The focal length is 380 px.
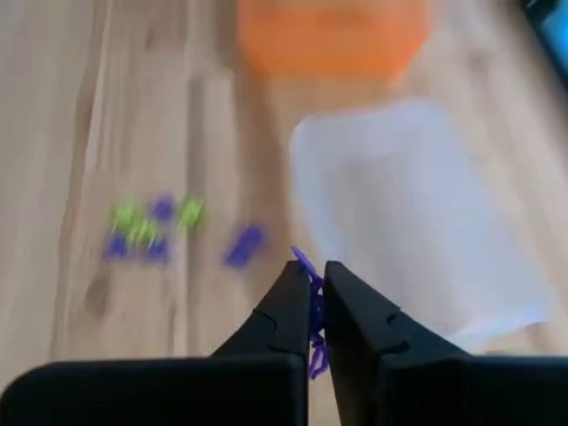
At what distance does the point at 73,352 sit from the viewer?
0.27 metres

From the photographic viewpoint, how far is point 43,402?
0.04m

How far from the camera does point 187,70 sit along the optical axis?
394 millimetres

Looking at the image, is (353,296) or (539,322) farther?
(539,322)

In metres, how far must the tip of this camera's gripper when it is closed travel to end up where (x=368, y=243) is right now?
0.22

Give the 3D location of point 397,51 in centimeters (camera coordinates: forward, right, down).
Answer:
(37.8, 11.2, -16.0)

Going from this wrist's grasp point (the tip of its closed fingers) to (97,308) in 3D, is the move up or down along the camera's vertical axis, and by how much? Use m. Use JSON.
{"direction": "down", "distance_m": 0.052}

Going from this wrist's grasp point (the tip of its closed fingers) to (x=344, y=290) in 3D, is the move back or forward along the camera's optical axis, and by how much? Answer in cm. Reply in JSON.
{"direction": "back", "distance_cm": 2.5}

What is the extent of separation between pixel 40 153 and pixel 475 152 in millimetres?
407

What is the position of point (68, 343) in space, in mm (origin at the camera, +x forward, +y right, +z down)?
(270, -153, 92)

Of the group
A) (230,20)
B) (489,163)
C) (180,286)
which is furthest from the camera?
(230,20)

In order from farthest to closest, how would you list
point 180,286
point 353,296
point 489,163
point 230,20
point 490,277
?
point 230,20
point 489,163
point 490,277
point 180,286
point 353,296

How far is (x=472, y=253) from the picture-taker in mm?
329

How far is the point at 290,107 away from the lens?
384 mm

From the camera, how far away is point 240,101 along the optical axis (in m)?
0.38

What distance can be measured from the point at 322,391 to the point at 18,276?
0.791 ft

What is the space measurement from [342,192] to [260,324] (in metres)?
0.28

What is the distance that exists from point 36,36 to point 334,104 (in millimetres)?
318

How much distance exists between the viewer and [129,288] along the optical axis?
291mm

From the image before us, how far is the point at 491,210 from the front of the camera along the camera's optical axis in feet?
1.15

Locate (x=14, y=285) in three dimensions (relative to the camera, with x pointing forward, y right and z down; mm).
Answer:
(284, -200, 54)

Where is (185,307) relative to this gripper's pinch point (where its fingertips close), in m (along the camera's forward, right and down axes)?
(0.180, -0.085, 0.052)

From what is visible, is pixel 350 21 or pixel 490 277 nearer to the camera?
pixel 490 277

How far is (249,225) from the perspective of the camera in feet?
1.06

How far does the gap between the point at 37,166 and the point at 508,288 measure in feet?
1.36

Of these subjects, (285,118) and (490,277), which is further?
(285,118)

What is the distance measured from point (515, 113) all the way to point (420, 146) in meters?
0.12
